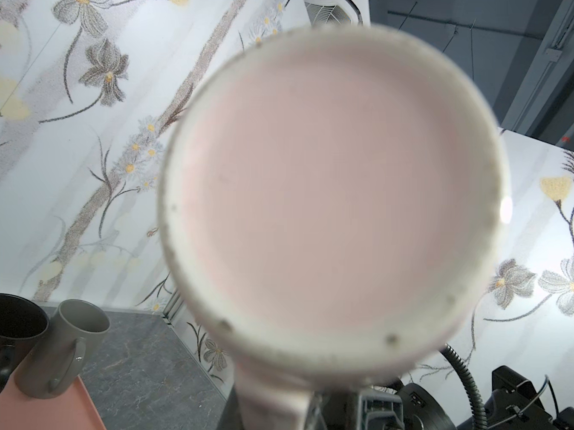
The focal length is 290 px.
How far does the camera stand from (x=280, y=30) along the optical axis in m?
0.81

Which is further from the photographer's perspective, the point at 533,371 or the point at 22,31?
the point at 533,371

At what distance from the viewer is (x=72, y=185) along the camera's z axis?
561 mm

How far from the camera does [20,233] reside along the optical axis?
521 mm

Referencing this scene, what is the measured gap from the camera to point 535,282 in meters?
0.65

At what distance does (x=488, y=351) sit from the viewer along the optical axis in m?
0.63

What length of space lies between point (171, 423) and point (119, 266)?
0.39 metres

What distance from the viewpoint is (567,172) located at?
2.269 feet

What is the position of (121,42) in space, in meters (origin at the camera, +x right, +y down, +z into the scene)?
(-0.310, -0.300, 0.529)

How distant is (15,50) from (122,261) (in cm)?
46.2

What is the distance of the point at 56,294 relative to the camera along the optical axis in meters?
0.62

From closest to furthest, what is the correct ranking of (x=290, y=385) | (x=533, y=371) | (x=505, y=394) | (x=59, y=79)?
(x=290, y=385) → (x=505, y=394) → (x=59, y=79) → (x=533, y=371)

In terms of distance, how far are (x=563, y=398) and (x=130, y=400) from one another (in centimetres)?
82.9

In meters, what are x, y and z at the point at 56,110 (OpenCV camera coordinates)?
(-0.411, -0.173, 0.493)

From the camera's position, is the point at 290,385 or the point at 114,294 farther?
the point at 114,294

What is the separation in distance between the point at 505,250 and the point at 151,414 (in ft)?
2.70

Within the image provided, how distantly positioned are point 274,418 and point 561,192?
88.6 cm

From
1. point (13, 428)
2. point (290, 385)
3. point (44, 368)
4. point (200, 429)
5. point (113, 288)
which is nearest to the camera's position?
point (290, 385)

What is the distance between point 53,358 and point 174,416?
0.26 metres

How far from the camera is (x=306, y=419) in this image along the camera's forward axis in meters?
0.06

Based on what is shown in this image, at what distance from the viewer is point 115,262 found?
2.324ft

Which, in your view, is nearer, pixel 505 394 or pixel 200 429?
pixel 505 394

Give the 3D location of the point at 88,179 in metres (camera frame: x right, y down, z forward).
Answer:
(-0.418, -0.069, 0.582)
